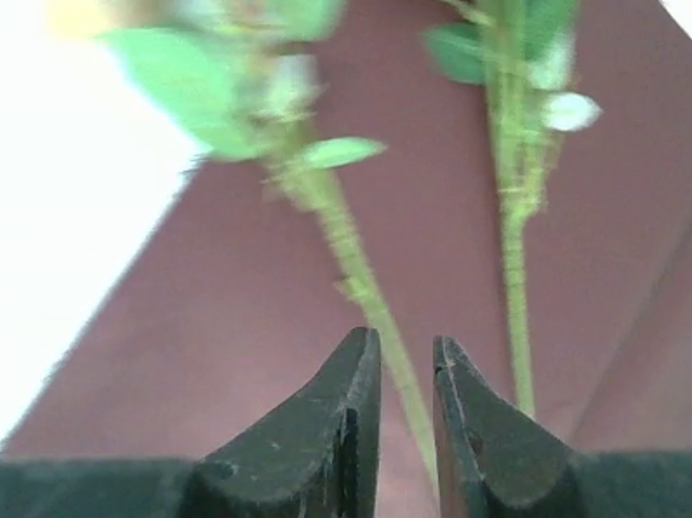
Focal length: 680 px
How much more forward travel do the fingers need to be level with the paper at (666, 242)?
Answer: about 19.8 centimeters
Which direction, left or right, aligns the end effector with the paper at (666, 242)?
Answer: right
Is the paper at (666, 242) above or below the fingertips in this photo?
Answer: above
